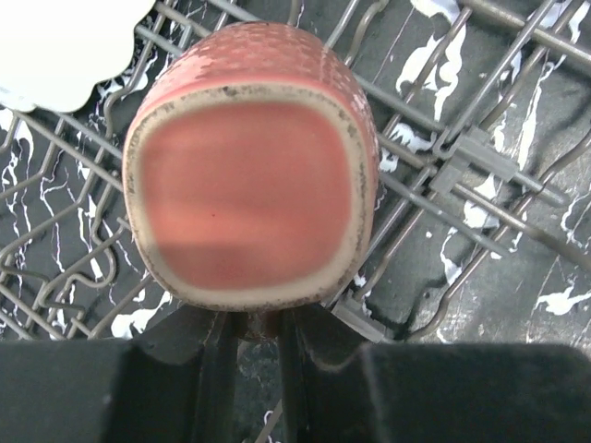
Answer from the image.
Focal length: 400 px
<question>What is the depth value of the small salmon cup at (248, 185) (centimeters)? No need to be exact. Answer in JSON.</question>
<answer>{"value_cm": 7}</answer>
<question>Can you estimate how far the small salmon cup at (248, 185) is from the dish rack at (507, 166) (centimeters)? No need to be exact. Answer in JSON.</question>
<answer>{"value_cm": 11}</answer>
<question>Depth reading at pixel (461, 111) (centimeters)? No need to be exact. Answer in JSON.</question>
<answer>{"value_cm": 16}</answer>
<question>what depth is the white bowl at (18, 46) at
I need it in centimeters. No need to be exact. Answer in JSON.</question>
<answer>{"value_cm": 15}</answer>
<question>What depth does the camera see the dish rack at (507, 166) at (centimeters)? No need to be exact. Answer in JSON.</question>
<answer>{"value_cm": 15}</answer>
<question>Tell me how far into the scene pixel (350, 299) sits, measured from the camera. I need it in centimeters. No need to be exact. Answer in JSON.</question>
<answer>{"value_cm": 18}</answer>
